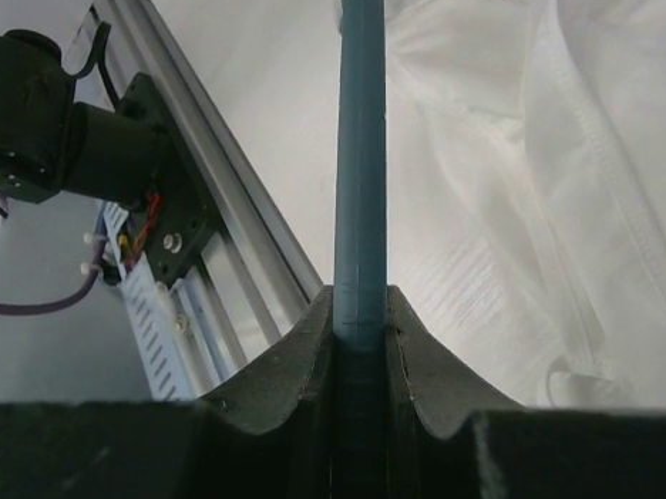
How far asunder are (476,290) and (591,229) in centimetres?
6.7

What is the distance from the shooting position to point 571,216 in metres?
0.166

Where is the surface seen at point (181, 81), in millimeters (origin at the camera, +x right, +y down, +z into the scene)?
(-118, -131, 438)

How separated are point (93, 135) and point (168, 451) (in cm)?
37.7

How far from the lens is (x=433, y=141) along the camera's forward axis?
0.245 meters

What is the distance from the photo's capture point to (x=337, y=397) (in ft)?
0.333

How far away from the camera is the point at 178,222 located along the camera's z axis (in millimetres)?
377

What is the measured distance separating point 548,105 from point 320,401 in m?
0.131

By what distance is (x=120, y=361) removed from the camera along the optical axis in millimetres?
425

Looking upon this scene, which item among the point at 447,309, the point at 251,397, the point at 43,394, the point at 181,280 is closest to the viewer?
the point at 251,397

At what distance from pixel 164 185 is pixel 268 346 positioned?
158mm

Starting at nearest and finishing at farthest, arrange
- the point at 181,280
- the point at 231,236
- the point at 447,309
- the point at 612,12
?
1. the point at 612,12
2. the point at 447,309
3. the point at 231,236
4. the point at 181,280

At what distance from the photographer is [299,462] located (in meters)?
0.058

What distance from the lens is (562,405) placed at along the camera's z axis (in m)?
0.186

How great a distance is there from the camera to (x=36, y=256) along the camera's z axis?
0.595 m

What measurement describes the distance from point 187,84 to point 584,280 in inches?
13.97

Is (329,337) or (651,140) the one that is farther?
(651,140)

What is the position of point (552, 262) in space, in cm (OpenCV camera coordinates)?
(7.8, 0.5, 19.3)

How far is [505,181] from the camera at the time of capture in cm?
21.6

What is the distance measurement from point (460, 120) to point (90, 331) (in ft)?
1.198

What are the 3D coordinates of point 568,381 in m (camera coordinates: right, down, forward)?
(0.080, 0.045, 0.185)

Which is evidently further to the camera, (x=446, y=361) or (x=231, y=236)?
(x=231, y=236)

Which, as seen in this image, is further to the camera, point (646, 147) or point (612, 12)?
point (612, 12)
